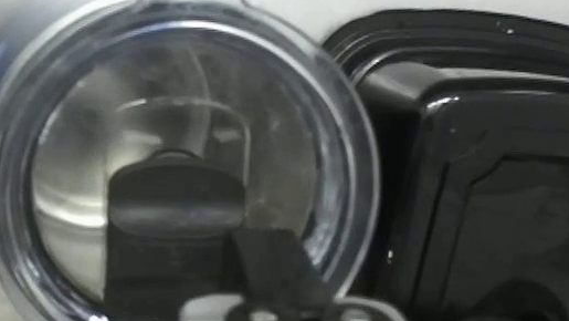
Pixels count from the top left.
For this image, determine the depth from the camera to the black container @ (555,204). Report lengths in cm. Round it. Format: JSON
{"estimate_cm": 30}

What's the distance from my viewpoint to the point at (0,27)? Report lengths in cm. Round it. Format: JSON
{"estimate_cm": 26}

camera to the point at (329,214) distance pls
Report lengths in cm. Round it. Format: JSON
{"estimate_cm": 21}

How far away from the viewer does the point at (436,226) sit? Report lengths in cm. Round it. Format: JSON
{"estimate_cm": 29}

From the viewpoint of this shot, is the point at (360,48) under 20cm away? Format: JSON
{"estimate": false}

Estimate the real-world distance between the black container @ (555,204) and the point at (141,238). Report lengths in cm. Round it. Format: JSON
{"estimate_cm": 17}

